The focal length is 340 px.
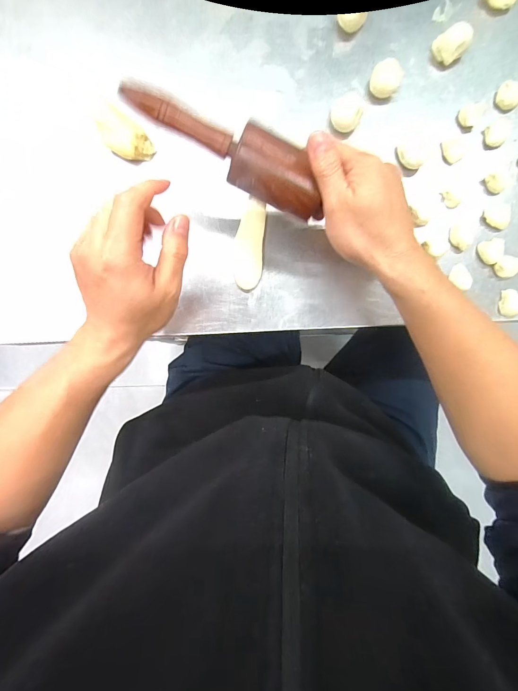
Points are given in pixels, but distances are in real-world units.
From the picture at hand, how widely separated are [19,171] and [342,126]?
395mm

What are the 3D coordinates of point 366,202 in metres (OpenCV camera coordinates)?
(0.086, -0.115, 0.272)

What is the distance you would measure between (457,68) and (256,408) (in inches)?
18.68

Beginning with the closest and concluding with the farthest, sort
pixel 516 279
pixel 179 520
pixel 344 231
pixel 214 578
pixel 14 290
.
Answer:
pixel 214 578
pixel 179 520
pixel 344 231
pixel 516 279
pixel 14 290

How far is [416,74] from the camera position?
0.406 m

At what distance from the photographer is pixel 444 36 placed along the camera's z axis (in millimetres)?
390

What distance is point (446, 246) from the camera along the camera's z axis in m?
0.392

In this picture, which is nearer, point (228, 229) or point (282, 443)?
point (282, 443)

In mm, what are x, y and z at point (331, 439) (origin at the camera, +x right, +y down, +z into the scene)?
(60, 78, 280)

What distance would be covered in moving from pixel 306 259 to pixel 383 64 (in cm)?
23.8

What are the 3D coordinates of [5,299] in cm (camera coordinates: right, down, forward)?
(-31.8, -5.8, 42.3)

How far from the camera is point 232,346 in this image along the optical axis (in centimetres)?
48.3

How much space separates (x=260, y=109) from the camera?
0.401m

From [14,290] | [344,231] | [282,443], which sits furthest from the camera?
[14,290]

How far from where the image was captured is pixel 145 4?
0.417m

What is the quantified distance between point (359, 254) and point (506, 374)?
0.151m

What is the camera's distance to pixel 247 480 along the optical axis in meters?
0.225

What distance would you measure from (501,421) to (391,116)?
1.202 feet

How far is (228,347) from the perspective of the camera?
482mm

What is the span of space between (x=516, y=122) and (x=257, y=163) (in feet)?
1.115

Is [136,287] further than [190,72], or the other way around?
[190,72]

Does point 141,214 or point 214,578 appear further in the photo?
point 141,214

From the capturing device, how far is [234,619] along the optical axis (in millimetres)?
154
